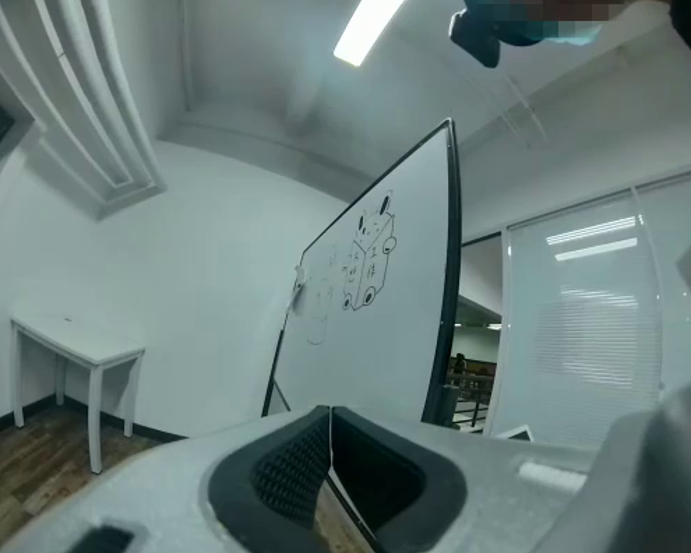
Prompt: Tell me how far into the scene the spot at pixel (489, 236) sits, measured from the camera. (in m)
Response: 1.82 meters

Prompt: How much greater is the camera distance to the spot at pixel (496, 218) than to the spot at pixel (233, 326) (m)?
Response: 0.38 meters

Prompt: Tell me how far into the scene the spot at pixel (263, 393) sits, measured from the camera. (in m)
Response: 1.43 meters

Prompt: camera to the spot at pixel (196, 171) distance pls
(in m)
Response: 1.53 meters

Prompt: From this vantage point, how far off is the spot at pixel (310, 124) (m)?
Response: 2.21 meters

